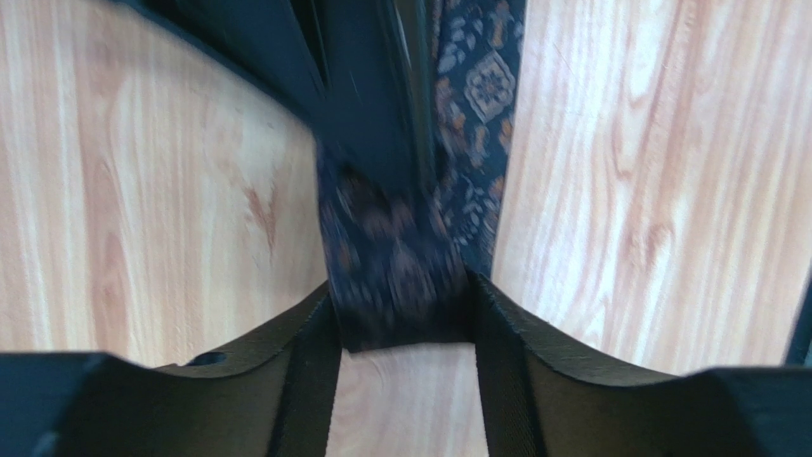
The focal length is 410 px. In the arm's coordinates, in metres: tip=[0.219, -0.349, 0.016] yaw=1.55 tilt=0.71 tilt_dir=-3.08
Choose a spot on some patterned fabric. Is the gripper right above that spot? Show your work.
Patterned fabric: at (401, 238)
Where the gripper would land: (409, 284)
Offset right in the image ≈ -0.001 m
Offset up in the image ≈ 0.021 m
Image right, in the arm's axes = (cos(yaw), sin(yaw)) = (cos(1.55), sin(1.55)) = (0.021, 1.000)
Image up, in the arm's axes = (-sin(yaw), cos(yaw)) = (-1.000, 0.021)
Move = offset right × image right + offset up × image up = -0.001 × (0.021, 1.000) + 0.021 × (-1.000, 0.021) = (-0.021, -0.001) m
Goal = tip + move = (0.219, -0.349) + (-0.021, -0.001) = (0.198, -0.350) m
Distance to move = √((-0.021)² + (-0.001)²) = 0.021 m
Lined up (within 0.02 m)? 0.021 ≥ 0.02, so no
